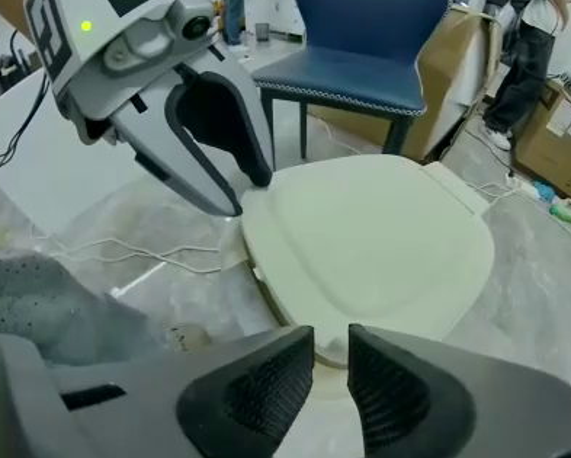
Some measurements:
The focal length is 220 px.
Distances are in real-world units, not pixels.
pixel x=407, y=183 → pixel x=191, y=96 length: 9.5in
estimated depth of pixel x=333, y=423: 16.4in
pixel x=355, y=50 to pixel x=313, y=114 dist: 22.9in
pixel x=128, y=166 distance to camera: 41.1in
pixel x=355, y=50 distance from lens: 22.6in
